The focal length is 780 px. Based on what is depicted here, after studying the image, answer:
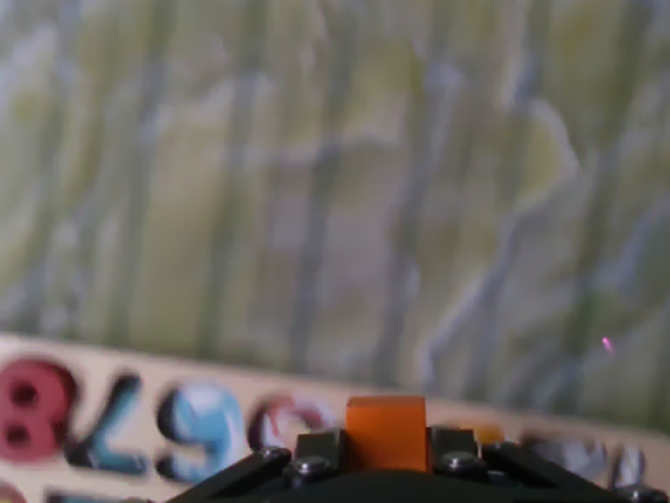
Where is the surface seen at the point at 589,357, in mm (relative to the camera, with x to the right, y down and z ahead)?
(111, 46, 333)

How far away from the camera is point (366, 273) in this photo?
341 millimetres

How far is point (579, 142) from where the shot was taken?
0.325 m

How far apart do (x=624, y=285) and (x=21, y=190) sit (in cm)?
26.6

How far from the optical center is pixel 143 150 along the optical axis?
346 mm

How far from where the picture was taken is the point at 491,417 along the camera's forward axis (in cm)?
33.5

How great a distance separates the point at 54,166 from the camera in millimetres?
351

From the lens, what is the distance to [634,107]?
32.1 cm

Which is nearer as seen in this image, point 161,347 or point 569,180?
point 569,180

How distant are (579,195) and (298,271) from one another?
0.415 ft

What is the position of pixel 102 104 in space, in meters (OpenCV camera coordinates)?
(-0.100, -0.064, 0.346)

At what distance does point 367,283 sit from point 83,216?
12.8 cm

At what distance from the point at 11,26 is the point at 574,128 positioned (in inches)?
9.70

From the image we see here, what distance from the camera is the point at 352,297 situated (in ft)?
1.123

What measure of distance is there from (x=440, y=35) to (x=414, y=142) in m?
0.047

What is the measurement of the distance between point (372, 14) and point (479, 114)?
0.062m

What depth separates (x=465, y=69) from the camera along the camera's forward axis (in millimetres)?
327

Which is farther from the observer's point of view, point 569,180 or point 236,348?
point 236,348

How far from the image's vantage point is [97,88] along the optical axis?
13.61 inches

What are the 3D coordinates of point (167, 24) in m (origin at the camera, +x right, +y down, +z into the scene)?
(-0.071, -0.097, 0.339)
